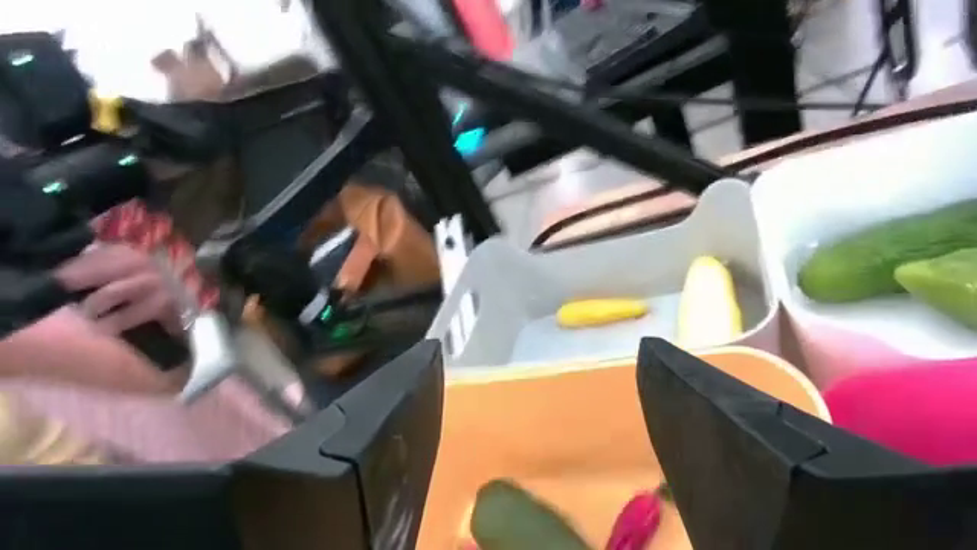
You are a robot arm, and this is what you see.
Question: Where is the dark green cucumber at (846,274) left-right relative to the gripper fingers, and how far?
Answer: 183 millimeters to the right

Question: what's the forward distance to the dark green cucumber at (846,274) from the fingertips along the gripper's axis
Answer: 159 millimeters

